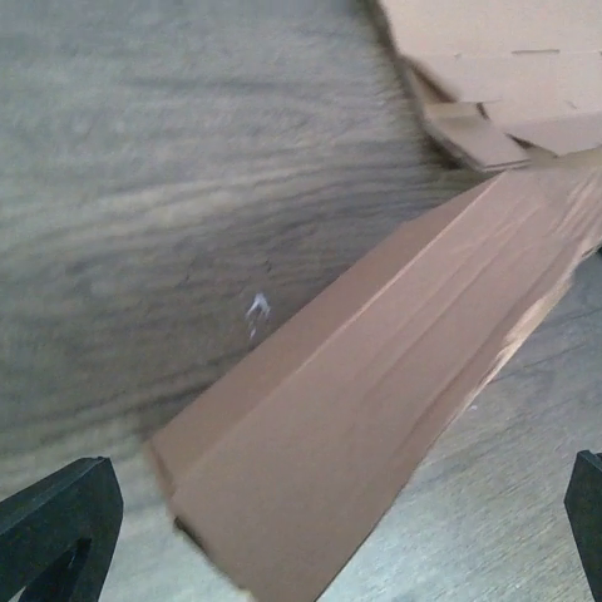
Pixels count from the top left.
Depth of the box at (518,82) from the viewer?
15.7 inches
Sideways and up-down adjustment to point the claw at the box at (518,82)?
5.7 inches right, then 2.7 inches up
